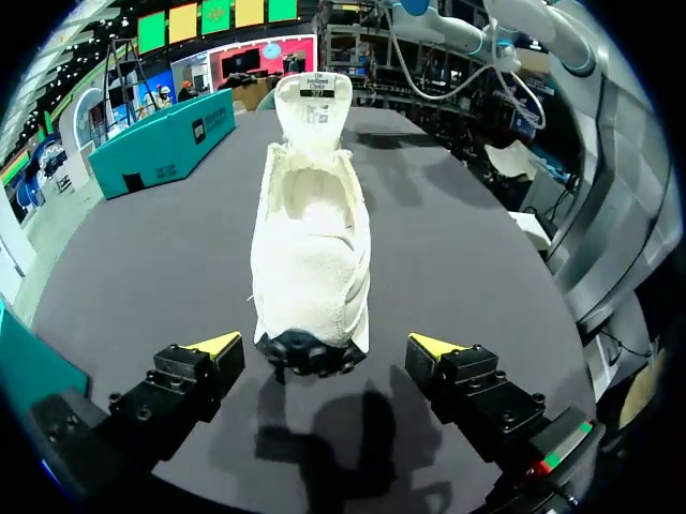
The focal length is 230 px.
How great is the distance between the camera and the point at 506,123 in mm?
3068

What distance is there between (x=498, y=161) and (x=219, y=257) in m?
2.379

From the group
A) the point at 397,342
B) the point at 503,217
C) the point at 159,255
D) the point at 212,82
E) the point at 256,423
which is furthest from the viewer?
the point at 212,82

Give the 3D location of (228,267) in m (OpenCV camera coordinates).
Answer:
(-0.115, 0.012, 0.226)

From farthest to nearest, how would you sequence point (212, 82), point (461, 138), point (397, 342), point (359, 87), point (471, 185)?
point (212, 82)
point (461, 138)
point (359, 87)
point (471, 185)
point (397, 342)

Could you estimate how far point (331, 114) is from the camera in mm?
180

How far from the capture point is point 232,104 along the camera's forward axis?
537mm

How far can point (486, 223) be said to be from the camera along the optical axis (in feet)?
0.956

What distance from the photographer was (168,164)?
336 millimetres

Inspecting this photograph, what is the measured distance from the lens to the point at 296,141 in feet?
0.586

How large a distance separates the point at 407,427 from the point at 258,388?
11.9cm

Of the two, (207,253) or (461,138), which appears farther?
(461,138)

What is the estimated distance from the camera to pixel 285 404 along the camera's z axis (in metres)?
0.142

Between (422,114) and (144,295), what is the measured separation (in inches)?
110.61

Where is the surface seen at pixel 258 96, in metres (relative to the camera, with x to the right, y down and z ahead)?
(-0.978, -2.032, 2.246)

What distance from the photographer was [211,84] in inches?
162.88

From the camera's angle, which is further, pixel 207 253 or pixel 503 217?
pixel 503 217

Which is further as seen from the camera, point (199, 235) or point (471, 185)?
point (471, 185)

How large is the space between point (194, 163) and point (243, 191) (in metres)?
0.203

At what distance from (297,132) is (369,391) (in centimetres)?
22.5

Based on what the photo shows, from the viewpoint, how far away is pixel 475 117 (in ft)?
6.460

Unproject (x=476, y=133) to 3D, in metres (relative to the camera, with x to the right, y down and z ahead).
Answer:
(1.804, -1.579, 2.180)

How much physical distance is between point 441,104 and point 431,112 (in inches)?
6.64
